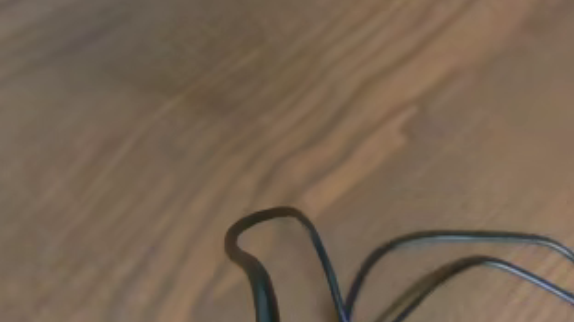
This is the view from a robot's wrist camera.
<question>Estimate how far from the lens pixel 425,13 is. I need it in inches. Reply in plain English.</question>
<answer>Pixel 425,13 has a depth from the camera of 17 in.</answer>
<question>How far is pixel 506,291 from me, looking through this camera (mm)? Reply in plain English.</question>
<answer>Pixel 506,291 sits 379 mm from the camera.</answer>
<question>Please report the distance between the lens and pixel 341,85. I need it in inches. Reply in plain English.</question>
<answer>Measured from the camera, pixel 341,85 is 17 in away.</answer>
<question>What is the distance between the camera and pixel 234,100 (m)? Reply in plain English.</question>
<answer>The distance between the lens and pixel 234,100 is 0.41 m.</answer>
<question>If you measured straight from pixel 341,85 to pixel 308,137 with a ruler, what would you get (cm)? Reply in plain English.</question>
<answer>The distance separating pixel 341,85 and pixel 308,137 is roughly 4 cm.</answer>
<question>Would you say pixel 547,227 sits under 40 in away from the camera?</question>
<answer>Yes</answer>
